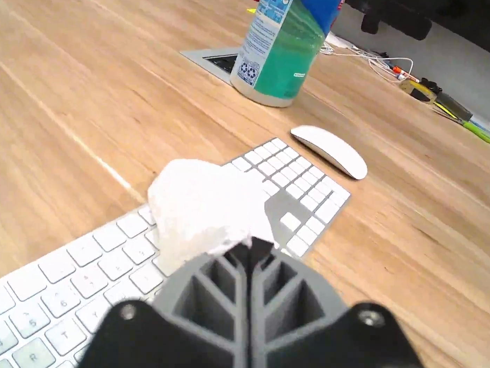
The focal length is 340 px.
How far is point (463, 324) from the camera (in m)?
0.28
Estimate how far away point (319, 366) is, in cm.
6.1
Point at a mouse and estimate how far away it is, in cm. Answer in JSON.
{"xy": [319, 140], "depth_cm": 44.0}
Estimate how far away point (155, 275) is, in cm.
21.1
